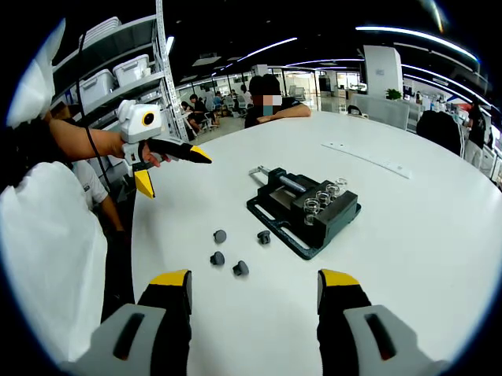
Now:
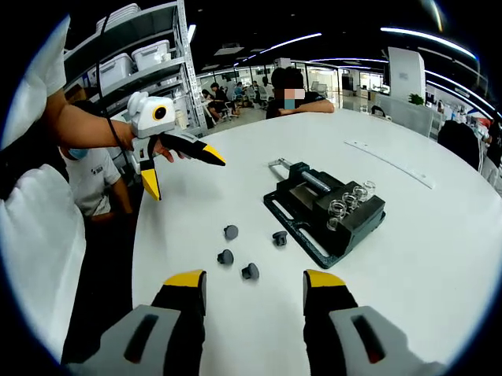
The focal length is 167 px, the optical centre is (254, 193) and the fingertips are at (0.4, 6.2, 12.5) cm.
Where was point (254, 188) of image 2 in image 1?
[238, 195]
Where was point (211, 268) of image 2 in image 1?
[205, 269]
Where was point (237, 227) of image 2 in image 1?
[225, 231]
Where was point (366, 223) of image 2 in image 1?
[339, 216]
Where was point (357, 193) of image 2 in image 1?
[330, 190]
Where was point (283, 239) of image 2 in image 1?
[267, 237]
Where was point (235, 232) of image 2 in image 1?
[223, 236]
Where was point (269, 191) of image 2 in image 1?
[251, 197]
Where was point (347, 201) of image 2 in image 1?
[321, 198]
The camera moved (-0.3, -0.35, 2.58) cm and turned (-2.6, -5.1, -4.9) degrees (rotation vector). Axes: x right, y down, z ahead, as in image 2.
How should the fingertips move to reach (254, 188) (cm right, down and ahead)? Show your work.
Match in image 1: (238, 195)
Lens distortion: small
Without the rotation = (238, 195) rotated by (2.6, 5.1, 4.9) degrees = (253, 187)
Shift in x = 253 − 254 = -1 px, too small to triangulate
Depth ≈ 30.3 cm
Right of the camera ≈ 0.2 cm
Down from the camera ≈ -0.9 cm
Offset = (right, down, depth) − fingertips = (0.2, -0.9, 30.3) − (0.4, 6.2, 12.5) = (-0.2, -7.1, 17.8) cm
Between the fingers? no
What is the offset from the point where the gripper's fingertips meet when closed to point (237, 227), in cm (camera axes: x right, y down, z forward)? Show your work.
Match in image 1: (225, 231)
Lens distortion: small
Without the rotation = (225, 231) rotated by (2.6, 5.1, 4.9) degrees = (238, 221)
Shift in y = 221 − 227 = -6 px, too small to triangulate
Depth ≈ 22.1 cm
Right of the camera = (x − centre x) × depth ÷ focal length = (237 − 254) × 22.1 ÷ 167 = -2.2 cm
Down from the camera = (y − centre y) × depth ÷ focal length = (227 − 193) × 22.1 ÷ 167 = 4.5 cm
Offset = (right, down, depth) − fingertips = (-2.2, 4.5, 22.1) − (0.4, 6.2, 12.5) = (-2.6, -1.7, 9.6) cm
Between the fingers? no
